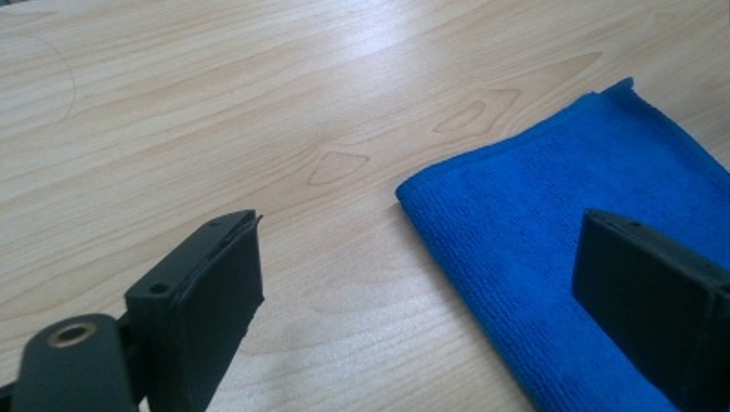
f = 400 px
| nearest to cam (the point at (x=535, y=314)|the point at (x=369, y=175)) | point at (x=535, y=314) |
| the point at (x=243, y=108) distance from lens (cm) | 19.7 |
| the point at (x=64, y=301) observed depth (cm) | 14.3 |
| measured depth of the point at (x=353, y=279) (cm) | 15.5 |
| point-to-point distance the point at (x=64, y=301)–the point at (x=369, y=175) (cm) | 12.6 |
